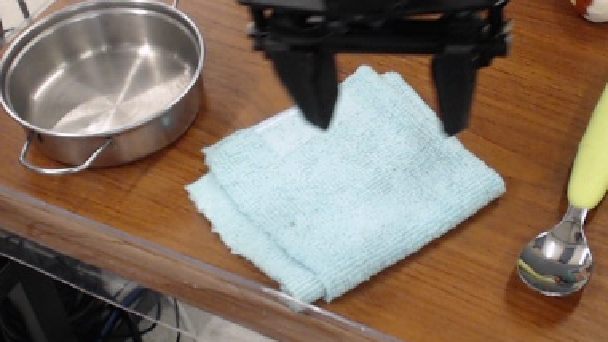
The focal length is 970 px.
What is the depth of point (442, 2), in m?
0.340
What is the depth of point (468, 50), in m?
0.346
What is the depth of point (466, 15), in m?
0.350
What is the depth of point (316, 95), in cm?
38.0
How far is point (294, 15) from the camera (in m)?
0.363
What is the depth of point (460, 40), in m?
0.348
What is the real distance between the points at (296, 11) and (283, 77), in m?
0.027
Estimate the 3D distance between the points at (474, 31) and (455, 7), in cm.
1.4
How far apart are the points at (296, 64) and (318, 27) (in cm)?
1.6
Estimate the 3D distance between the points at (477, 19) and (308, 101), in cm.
7.8
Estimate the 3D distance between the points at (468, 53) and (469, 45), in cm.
0.3
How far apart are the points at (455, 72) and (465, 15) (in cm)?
2.1
